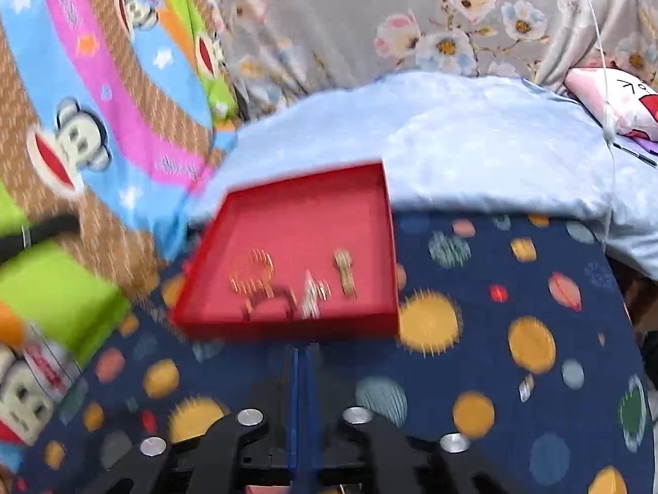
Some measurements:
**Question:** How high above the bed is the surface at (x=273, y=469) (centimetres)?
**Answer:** 16.6

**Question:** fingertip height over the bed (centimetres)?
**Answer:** 13.1

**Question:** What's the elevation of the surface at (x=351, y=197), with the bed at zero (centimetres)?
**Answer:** 3.4

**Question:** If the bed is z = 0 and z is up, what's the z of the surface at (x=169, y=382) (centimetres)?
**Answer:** 0.0

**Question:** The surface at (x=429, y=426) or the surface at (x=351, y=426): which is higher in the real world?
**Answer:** surface at (x=351, y=426)

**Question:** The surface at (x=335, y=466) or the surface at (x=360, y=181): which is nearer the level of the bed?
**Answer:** surface at (x=360, y=181)

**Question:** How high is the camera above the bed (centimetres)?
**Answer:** 23.9

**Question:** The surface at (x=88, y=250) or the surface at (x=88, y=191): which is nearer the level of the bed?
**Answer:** surface at (x=88, y=250)

